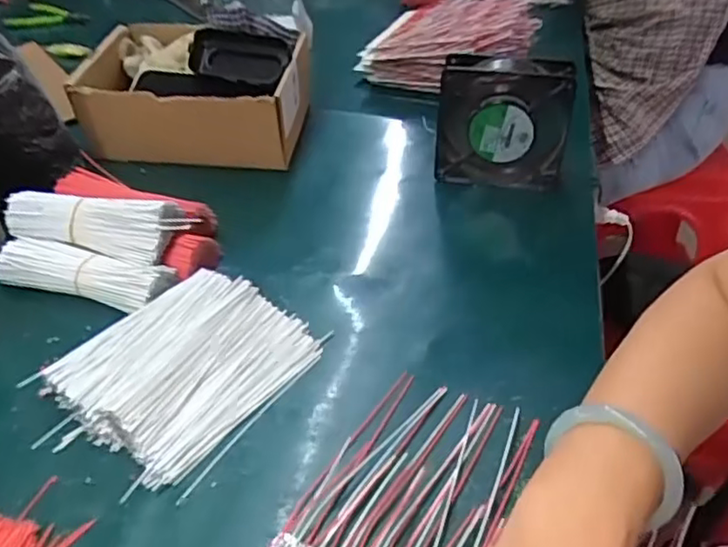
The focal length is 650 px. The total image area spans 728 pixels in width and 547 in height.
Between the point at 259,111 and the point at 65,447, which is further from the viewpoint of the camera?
the point at 259,111

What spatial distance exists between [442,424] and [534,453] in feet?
0.19

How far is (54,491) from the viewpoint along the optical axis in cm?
39.1

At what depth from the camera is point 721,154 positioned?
1097 millimetres

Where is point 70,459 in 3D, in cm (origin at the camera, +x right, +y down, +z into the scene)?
(-18.6, 11.8, 41.0)

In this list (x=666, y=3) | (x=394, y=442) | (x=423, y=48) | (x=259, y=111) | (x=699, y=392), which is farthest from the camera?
(x=666, y=3)

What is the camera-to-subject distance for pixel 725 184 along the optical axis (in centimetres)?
114.7

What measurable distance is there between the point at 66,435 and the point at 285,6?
0.85m

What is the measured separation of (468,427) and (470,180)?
0.990 ft

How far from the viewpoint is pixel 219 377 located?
17.80 inches

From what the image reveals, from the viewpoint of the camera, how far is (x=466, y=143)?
0.63 meters

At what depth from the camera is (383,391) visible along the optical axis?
0.45 m

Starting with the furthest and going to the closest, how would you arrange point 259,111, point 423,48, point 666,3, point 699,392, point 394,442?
point 666,3, point 423,48, point 259,111, point 394,442, point 699,392

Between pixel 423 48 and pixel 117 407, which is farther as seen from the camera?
pixel 423 48

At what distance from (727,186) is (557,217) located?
674 mm

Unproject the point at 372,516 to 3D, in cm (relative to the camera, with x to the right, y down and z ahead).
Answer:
(0.5, 13.9, 37.1)

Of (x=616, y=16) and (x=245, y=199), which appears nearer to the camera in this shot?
(x=245, y=199)

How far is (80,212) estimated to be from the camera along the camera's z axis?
0.53 metres

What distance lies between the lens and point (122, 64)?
2.393ft

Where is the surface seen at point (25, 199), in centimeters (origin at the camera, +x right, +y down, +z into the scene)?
(-28.7, -6.2, 55.0)

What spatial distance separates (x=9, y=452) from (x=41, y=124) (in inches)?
13.64

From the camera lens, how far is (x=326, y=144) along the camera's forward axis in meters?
0.71

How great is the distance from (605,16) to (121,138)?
31.42 inches
